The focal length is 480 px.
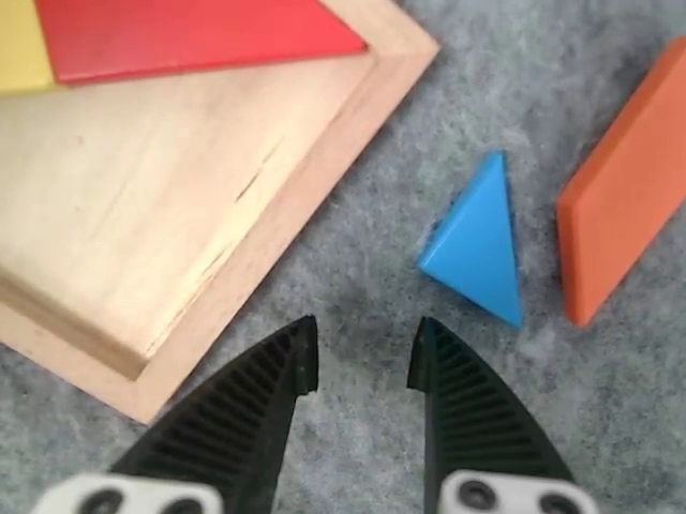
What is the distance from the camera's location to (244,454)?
0.270 ft

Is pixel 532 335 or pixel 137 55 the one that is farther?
pixel 532 335

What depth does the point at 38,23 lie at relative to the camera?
102 millimetres

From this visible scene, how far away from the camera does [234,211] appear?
123 millimetres

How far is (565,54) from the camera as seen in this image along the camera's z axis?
0.394ft

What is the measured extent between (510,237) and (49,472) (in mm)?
145

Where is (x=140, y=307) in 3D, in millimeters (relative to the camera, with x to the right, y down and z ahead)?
(-56, 13, 128)

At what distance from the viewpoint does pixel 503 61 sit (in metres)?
0.119

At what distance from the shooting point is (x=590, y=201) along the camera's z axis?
0.120 meters

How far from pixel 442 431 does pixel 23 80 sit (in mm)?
113

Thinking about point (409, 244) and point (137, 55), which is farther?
point (409, 244)

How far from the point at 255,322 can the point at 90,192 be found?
0.052 meters

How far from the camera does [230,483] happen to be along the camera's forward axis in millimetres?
77

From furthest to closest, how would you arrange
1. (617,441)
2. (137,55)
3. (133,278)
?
(617,441) > (133,278) > (137,55)

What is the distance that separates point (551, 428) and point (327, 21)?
0.432 feet

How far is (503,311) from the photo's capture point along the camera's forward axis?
128 mm

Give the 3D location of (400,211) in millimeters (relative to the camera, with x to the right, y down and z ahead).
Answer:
(12, -12, 127)
